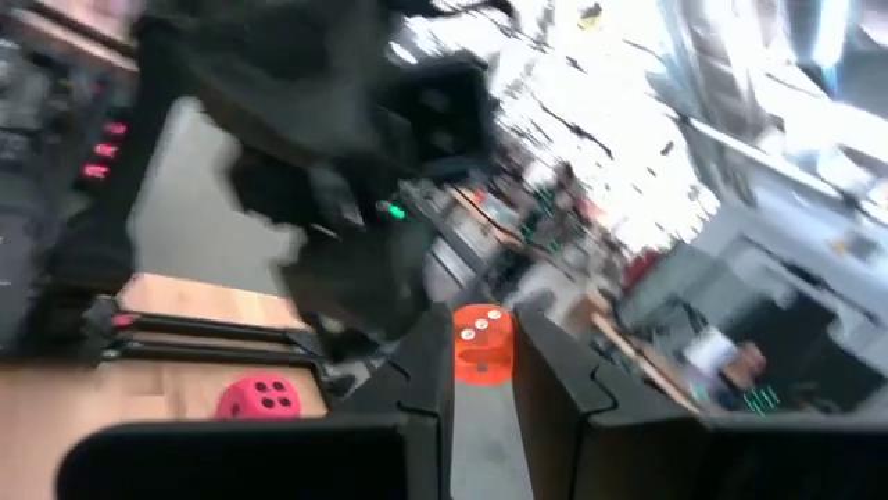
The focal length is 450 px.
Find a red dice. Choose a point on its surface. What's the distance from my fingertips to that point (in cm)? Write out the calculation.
Where the fingertips would meet: pixel (485, 324), depth ≈ 10.9 cm
Red dice: pixel (260, 397), depth ≈ 55.8 cm
Forward = object depth - fingertip depth = 55.8 - 10.9 = 44.9 cm
Right of the fingertips ≈ -23.6 cm
Down from the fingertips ≈ 16.8 cm
Straight-line distance = sqrt(forward^2 + right^2 + down^2) = sqrt(44.9^2 + (-23.6)^2 + 16.8^2) = 53.4 cm
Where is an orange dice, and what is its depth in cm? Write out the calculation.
Position in the image: (483, 345)
Edge pixels: (484, 304), (484, 385)
Apparent size = 385 - 304 = 81 px
Actual size ≈ 1.8 cm
Depth = focal length * actual size / apparent size = 450 * 1.8 / 81 = 10.0 cm
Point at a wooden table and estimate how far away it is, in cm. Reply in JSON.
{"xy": [83, 396], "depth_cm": 51.0}
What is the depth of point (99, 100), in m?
1.539
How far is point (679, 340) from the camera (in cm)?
387.7
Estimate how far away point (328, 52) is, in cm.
17.5
